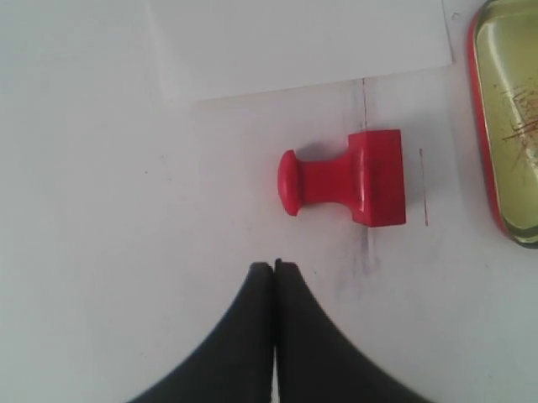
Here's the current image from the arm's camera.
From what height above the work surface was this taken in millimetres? 178 millimeters
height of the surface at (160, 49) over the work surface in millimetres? 0 millimeters
